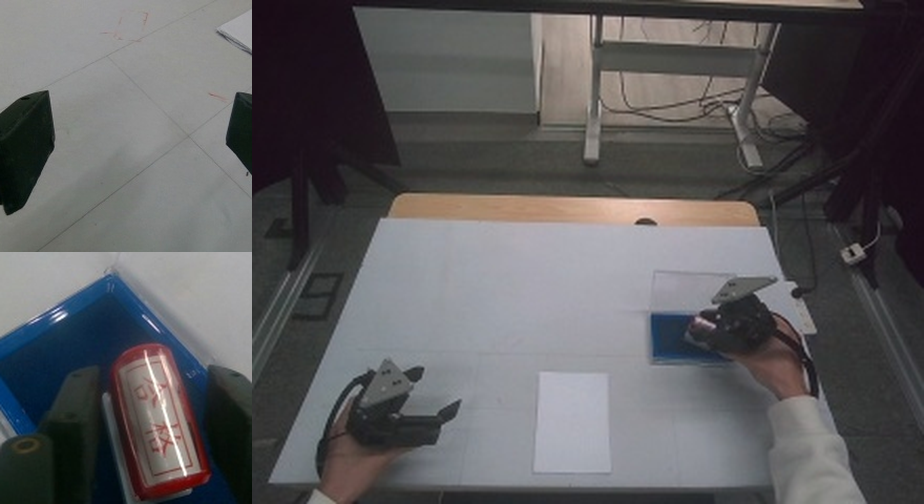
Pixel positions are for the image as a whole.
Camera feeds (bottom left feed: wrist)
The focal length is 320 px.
If I'm looking through this camera, how far away is point x=196, y=354, in inches? Answer in a sentence. The distance from the camera to point x=196, y=354 comes out to 6.6 inches.
For the log: distance between point x=74, y=275 and the blue ink-pad case at x=25, y=365, in inches? Answer in a sentence. Measured point to point, point x=74, y=275 and the blue ink-pad case at x=25, y=365 are 2.7 inches apart.
Distance of the blue ink-pad case at x=25, y=365 from the lens, in inches? Answer in a sentence. The scene depth at the blue ink-pad case at x=25, y=365 is 5.6 inches.
How far back from the lens is point x=45, y=326, in inches? Answer in a sentence. Point x=45, y=326 lies at roughly 5.9 inches from the camera.
